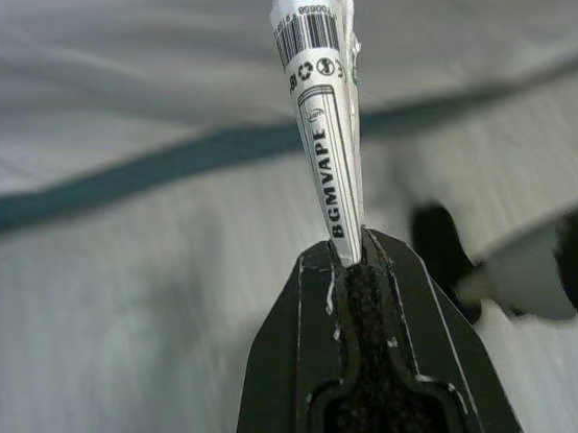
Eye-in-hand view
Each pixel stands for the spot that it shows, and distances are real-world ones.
Input: Calculate the distance from the spot at (303, 19) to the spot at (213, 274). A rough figure will do. Answer in a sentence.
Output: The 3D distance between the spot at (303, 19) and the spot at (213, 274) comes to 57 cm.
Input: Need depth of the spot at (523, 305) from the camera. A rough figure will do. Answer in a sentence.
Output: The depth of the spot at (523, 305) is 40 cm.
Input: Give the depth of the spot at (303, 19) relative to the camera. A rough figure will do. Answer in a sentence.
Output: The spot at (303, 19) lies at roughly 8 cm from the camera.
Input: Give me the depth of the spot at (554, 126). A rough figure will do. Answer in a sentence.
Output: From the lens, the spot at (554, 126) is about 65 cm away.
Input: Less than 34 cm between the lens and the spot at (213, 274)? True or false?
Output: False.
